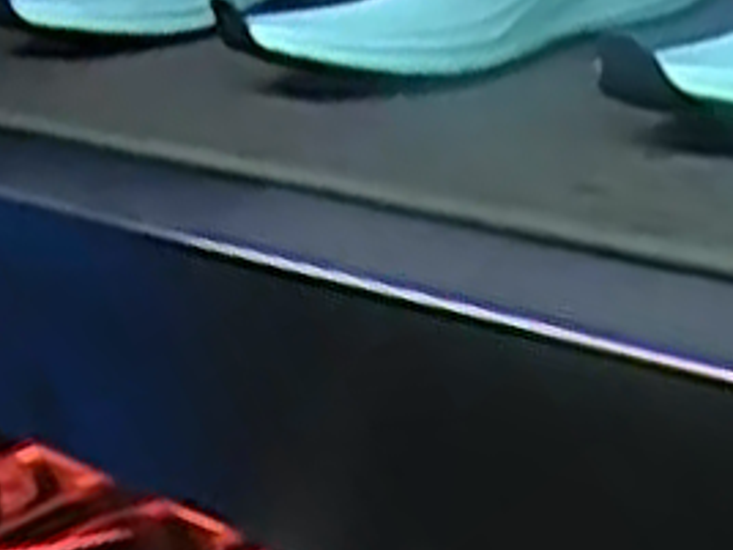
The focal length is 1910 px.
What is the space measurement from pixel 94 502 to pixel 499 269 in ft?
3.533

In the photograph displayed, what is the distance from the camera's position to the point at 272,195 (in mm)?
606

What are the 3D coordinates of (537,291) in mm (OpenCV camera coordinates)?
(41, 4, 459)

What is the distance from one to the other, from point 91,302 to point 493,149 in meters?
0.201

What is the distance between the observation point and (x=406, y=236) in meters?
0.507

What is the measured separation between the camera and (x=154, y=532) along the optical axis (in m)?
1.454

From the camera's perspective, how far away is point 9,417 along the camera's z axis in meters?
0.853

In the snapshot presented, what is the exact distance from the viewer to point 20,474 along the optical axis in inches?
62.82

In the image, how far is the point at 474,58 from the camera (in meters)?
0.660

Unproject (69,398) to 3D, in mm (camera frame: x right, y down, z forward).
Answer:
(-128, 53, 843)

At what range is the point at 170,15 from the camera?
0.805 meters

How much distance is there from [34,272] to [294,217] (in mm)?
153

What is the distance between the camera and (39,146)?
73.4 centimetres

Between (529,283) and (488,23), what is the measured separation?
0.708 ft

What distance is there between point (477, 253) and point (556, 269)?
31mm

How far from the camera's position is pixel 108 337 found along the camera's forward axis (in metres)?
0.792

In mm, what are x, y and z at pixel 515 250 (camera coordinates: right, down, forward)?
(37, -6, 470)
